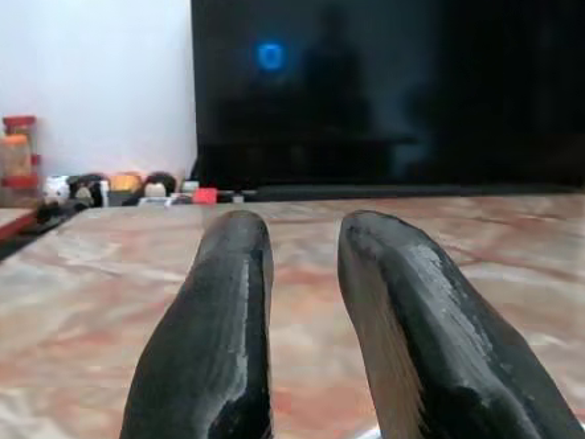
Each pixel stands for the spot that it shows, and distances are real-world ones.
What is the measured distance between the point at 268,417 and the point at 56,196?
159.5 centimetres

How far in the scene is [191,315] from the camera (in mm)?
67

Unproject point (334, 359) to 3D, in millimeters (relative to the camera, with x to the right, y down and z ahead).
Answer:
(29, 100, 394)

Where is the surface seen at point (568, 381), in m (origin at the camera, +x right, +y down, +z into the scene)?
(0.177, 0.104, 0.366)

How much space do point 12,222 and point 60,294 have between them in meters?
0.388

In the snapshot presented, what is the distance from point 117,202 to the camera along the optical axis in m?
1.445

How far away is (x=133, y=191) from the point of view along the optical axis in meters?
1.505

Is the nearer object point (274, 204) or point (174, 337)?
point (174, 337)

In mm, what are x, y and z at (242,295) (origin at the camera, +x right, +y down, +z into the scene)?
(-6, 10, 69)

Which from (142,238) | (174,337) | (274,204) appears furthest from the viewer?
(274,204)

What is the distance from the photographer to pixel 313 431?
1.026ft

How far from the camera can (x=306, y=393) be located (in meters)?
0.353

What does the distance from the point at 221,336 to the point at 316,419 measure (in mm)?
282

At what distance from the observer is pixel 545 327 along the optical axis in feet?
1.462

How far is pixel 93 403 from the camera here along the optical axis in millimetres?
344

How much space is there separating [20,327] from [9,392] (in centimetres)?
11.1

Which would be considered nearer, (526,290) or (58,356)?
(58,356)

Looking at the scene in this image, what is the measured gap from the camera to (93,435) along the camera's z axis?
31.3cm

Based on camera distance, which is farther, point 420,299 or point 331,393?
point 331,393

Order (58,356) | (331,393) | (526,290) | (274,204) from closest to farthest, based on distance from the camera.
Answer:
(331,393), (58,356), (526,290), (274,204)

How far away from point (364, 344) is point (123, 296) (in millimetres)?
467

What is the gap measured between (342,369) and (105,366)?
0.564ft

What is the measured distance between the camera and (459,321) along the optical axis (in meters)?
0.066
